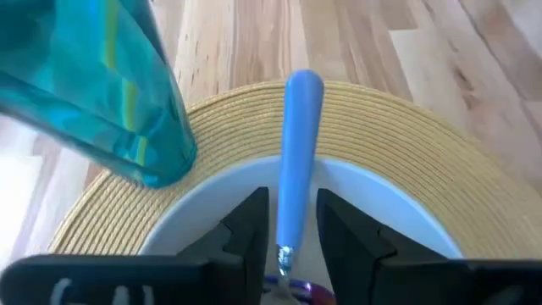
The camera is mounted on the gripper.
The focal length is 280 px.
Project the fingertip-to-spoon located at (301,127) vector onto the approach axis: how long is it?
2.8 cm
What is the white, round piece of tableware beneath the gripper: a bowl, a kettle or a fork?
Bowl
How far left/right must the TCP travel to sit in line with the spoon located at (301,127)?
Right: 0.3 cm
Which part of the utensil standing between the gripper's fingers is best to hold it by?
Its blue handle
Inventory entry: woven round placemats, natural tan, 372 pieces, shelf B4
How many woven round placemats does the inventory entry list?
372 pieces
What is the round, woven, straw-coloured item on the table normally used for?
Protecting the table under dishes
